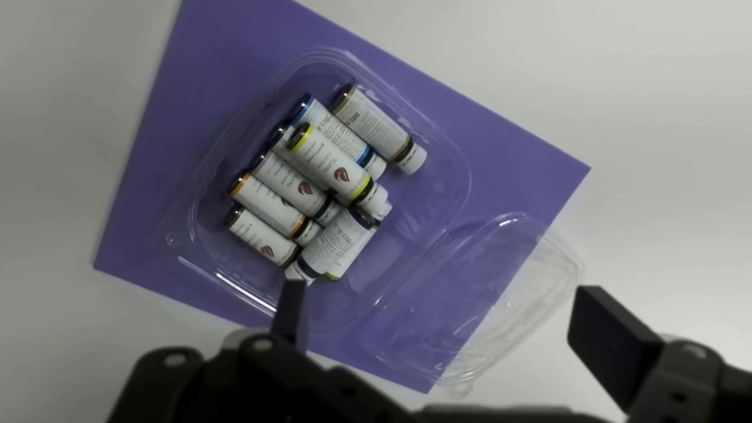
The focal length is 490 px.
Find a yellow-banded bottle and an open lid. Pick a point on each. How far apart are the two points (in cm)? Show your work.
Yellow-banded bottle: pixel (330, 164), depth ≈ 33.6 cm
Open lid: pixel (535, 289), depth ≈ 44.9 cm
Gap in the image plane ≈ 20.6 cm
Depth gap = 44.9 − 33.6 = 11.3 cm
Straight-line distance = √(gap in the image plane² + depth gap²) = √(20.6² + 11.3²) = 23.5 cm
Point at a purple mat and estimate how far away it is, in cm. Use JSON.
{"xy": [515, 154], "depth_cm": 39.1}
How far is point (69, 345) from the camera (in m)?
0.443
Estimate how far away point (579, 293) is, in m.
0.152
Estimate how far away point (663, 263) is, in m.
0.444
